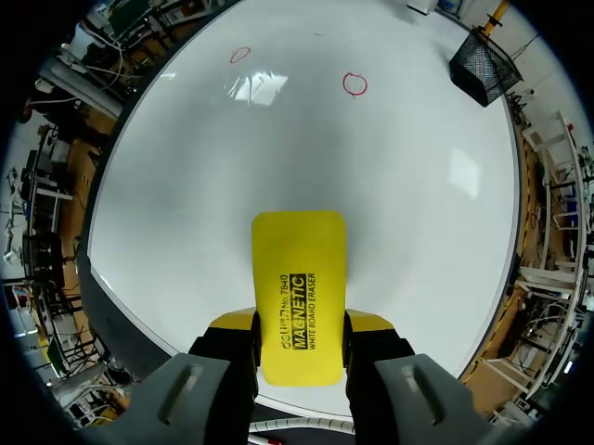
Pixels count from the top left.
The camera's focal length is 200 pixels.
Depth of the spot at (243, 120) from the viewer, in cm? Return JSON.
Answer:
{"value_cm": 16.4}
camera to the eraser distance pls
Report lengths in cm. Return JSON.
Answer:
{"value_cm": 9.1}
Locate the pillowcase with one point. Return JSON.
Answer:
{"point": null}
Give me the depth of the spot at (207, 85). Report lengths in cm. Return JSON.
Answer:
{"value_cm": 17.1}
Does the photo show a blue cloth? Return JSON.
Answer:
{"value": false}
